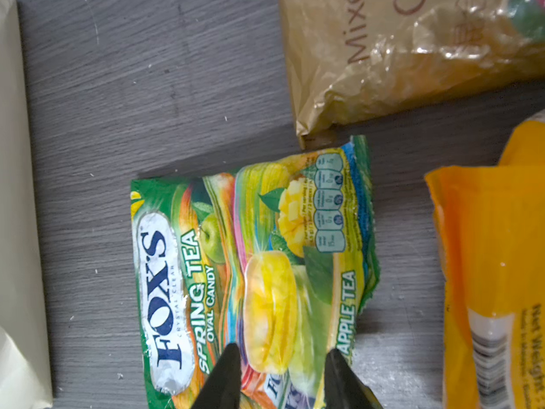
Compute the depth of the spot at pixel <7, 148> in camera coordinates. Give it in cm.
Looks like 20.2 cm.

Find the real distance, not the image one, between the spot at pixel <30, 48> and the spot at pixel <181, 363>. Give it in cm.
Just about 22.7 cm.

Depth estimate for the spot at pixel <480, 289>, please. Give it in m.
About 0.080 m from the camera.

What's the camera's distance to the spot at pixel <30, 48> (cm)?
It's about 21.4 cm away.

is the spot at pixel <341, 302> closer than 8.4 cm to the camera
no

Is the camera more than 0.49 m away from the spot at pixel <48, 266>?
no

